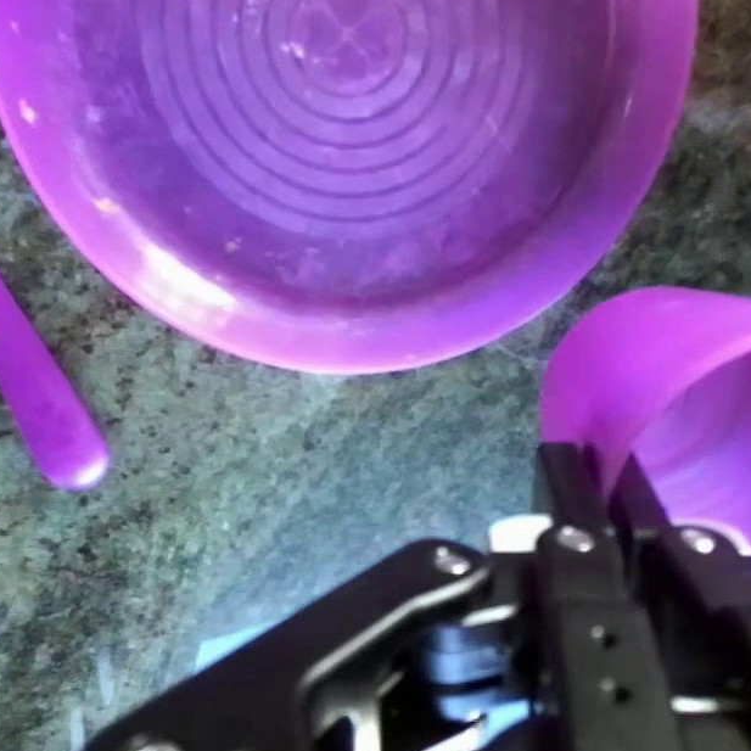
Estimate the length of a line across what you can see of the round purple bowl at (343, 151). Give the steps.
True size ≈ 17.1 cm
Edge pixels: (24, 171), (655, 171)
Apparent size = 655 - 24 = 631 px
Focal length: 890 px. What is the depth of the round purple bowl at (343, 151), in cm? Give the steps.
Distance from the camera = focal length * true size / apparent size = 890 * 17.1 / 631 = 24.1 cm
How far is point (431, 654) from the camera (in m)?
0.118
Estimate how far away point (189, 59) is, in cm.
24.7
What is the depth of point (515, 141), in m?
0.261
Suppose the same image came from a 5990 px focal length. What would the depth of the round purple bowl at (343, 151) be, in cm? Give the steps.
Distance from the camera = focal length * true size / apparent size = 5990 * 17.1 / 631 = 162.3 cm
